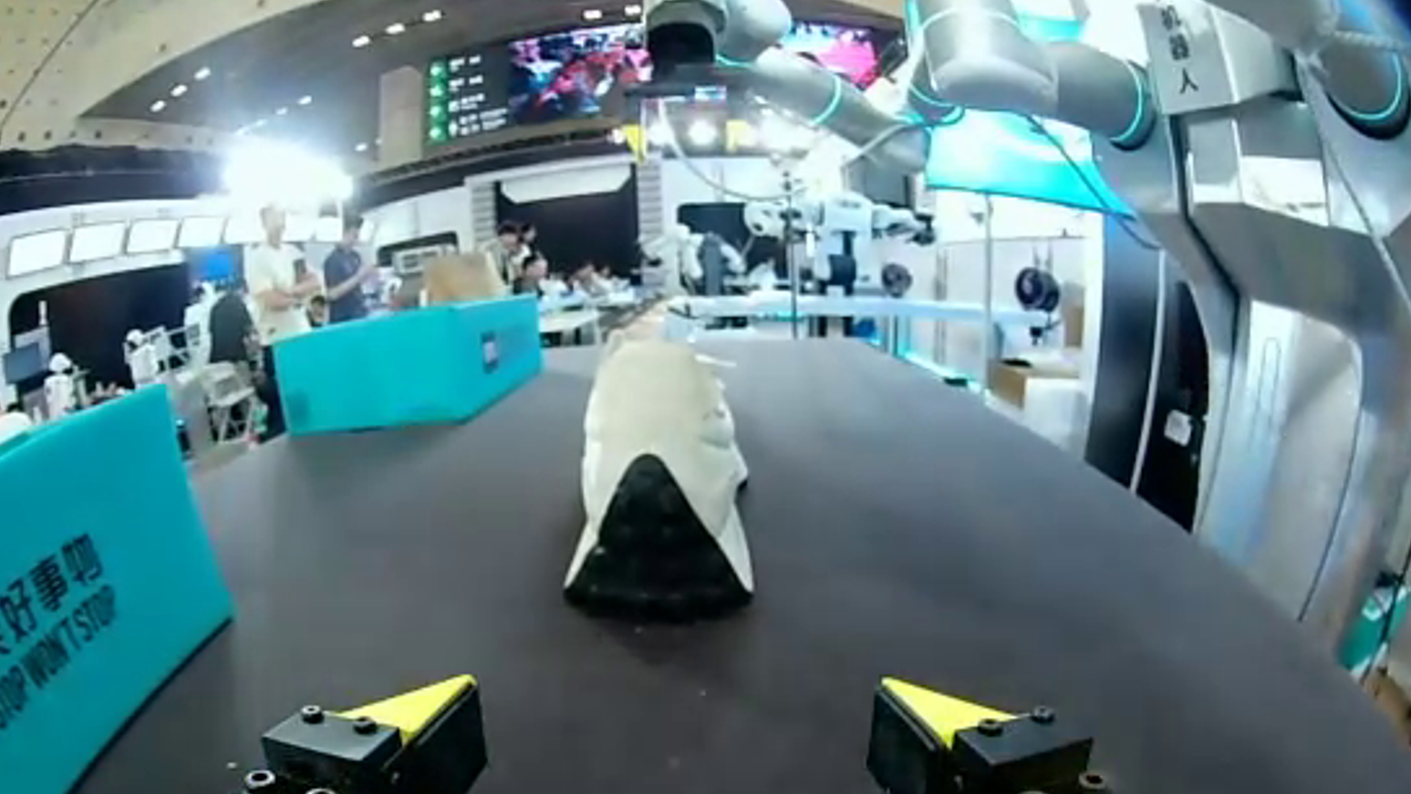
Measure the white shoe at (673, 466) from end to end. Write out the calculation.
Physical size ≈ 12.2 cm
Edges: (656, 615), (687, 347)
Apparent size = √((687 - 656)² + (615 - 347)²) = 270 px
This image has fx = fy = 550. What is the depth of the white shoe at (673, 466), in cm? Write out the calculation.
Depth = focal length · physical size / apparent size = 550 · 12.2 / 270 = 24.9 cm
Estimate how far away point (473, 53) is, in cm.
462.2
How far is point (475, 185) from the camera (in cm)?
557.1
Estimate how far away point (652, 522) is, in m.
0.231
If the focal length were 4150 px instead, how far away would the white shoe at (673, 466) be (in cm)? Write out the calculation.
Depth = focal length · physical size / apparent size = 4150 · 12.2 / 270 = 187.5 cm
